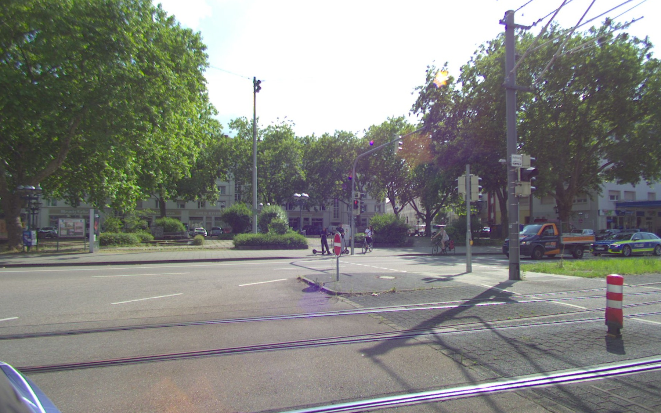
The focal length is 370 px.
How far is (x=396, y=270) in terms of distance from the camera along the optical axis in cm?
1308

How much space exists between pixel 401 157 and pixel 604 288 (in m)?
45.9

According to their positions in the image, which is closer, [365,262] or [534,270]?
[534,270]

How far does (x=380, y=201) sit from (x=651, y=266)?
6300cm

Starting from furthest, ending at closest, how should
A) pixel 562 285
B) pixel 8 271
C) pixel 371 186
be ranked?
pixel 371 186 > pixel 8 271 > pixel 562 285

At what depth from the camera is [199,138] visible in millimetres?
51419

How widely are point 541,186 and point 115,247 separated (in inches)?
1271

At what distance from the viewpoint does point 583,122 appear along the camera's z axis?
98.5 feet

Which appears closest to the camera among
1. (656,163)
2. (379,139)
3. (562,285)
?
(562,285)

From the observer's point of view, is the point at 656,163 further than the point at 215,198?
No

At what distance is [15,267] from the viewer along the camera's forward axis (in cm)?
1525

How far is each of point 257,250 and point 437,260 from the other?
11.1m

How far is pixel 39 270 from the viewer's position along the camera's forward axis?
1546 centimetres

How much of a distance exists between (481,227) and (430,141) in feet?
66.6

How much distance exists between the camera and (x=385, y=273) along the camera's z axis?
38.3ft

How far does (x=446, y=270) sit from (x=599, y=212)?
161ft

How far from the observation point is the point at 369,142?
6196cm

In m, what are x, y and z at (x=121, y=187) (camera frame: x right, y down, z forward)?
(-17.50, -1.59, 30.38)

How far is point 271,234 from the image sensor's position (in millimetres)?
25577

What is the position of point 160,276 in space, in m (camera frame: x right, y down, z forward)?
(-5.76, 2.32, 12.25)

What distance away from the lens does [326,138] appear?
5782 cm

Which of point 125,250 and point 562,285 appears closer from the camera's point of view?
point 562,285

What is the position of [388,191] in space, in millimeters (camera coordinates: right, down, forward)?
(10265, -2544, 64862)
